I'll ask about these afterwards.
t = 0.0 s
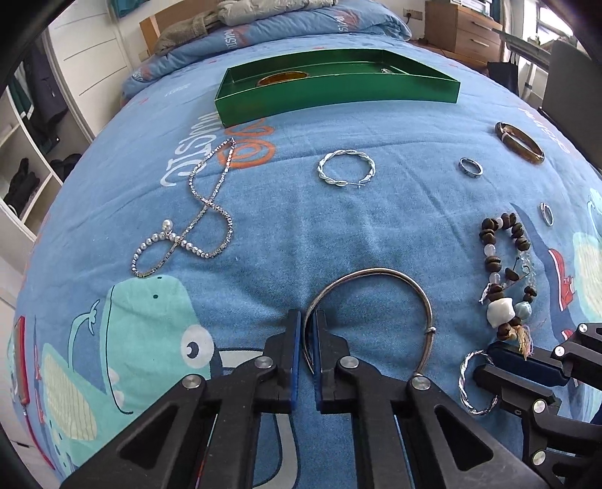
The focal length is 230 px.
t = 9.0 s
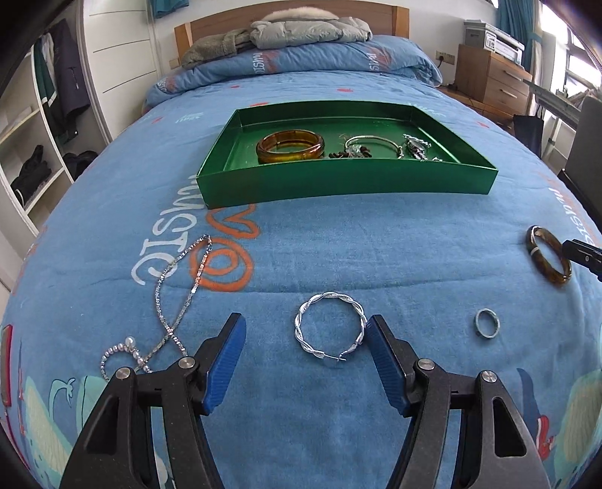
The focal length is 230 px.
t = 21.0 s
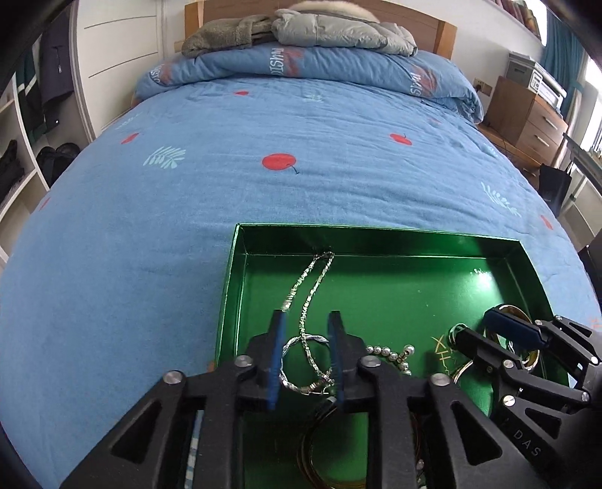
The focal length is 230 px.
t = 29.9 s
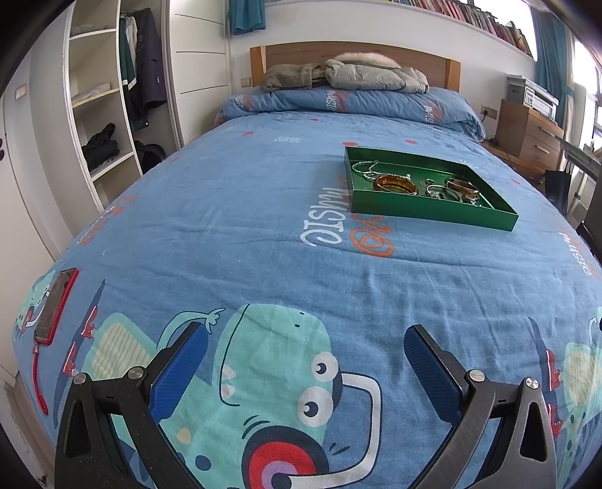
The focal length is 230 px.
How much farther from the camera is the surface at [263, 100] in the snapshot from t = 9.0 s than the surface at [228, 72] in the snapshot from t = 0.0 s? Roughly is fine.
157 mm
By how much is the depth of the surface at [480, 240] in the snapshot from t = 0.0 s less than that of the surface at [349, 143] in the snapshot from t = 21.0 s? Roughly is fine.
213 mm
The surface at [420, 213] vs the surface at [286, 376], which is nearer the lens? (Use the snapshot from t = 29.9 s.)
The surface at [286, 376]
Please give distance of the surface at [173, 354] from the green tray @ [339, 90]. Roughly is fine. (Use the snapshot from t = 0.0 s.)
266 mm
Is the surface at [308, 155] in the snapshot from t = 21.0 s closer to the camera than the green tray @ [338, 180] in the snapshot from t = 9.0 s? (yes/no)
No
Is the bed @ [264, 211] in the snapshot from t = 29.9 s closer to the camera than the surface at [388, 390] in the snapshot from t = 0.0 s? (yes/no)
No
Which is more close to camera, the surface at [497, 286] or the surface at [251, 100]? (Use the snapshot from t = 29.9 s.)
The surface at [497, 286]
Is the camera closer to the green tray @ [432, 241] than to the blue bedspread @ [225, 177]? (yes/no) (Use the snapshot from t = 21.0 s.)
Yes
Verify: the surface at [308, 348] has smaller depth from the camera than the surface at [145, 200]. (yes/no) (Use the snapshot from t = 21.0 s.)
Yes
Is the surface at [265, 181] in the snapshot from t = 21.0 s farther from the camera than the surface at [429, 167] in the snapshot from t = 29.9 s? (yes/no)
No
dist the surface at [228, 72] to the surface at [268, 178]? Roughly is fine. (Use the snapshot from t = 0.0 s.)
304 mm
